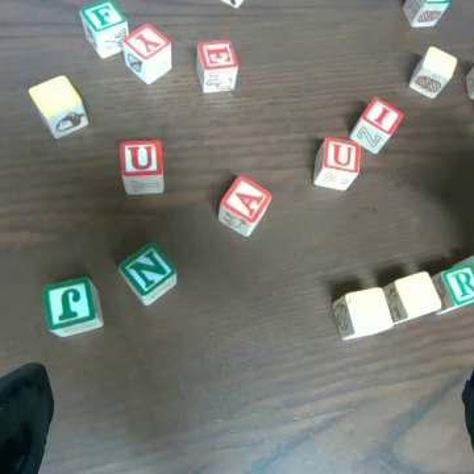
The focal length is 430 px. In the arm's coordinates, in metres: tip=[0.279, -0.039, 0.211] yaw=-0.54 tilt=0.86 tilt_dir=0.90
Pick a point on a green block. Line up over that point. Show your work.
Green block: pixel (148, 269)
Going straight down, the gripper lands at: (200, 406)
Error right in the picture ≈ -0.042 m
Error up in the picture ≈ 0.086 m
Picture right, in the arm's axes = (cos(yaw), sin(yaw)) = (cos(-0.54), sin(-0.54)) = (0.858, -0.514)
Picture up, in the arm's axes = (-sin(yaw), cos(yaw)) = (0.514, 0.858)
Move = error right × picture right + error up × picture up = -0.042 × (0.858, -0.514) + 0.086 × (0.514, 0.858) = (0.008, 0.095) m
Goal = tip + move = (0.279, -0.039) + (0.008, 0.095) = (0.287, 0.056) m
Distance to move = √(0.008² + 0.095²) = 0.095 m
Lined up before the move (within 0.02 m)? 0.095 ≥ 0.02, so no
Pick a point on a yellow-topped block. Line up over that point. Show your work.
Yellow-topped block: pixel (54, 94)
Going straight down, the gripper lands at: (200, 406)
Error right in the picture ≈ -0.126 m
Error up in the picture ≈ 0.218 m
Picture right, in the arm's axes = (cos(yaw), sin(yaw)) = (cos(-0.54), sin(-0.54)) = (0.858, -0.514)
Picture up, in the arm's axes = (-sin(yaw), cos(yaw)) = (0.514, 0.858)
Move = error right × picture right + error up × picture up = -0.126 × (0.858, -0.514) + 0.218 × (0.514, 0.858) = (0.004, 0.252) m
Goal = tip + move = (0.279, -0.039) + (0.004, 0.252) = (0.283, 0.213) m
Distance to move = √(0.004² + 0.252²) = 0.252 m
Lined up before the move (within 0.02 m)? 0.252 ≥ 0.02, so no
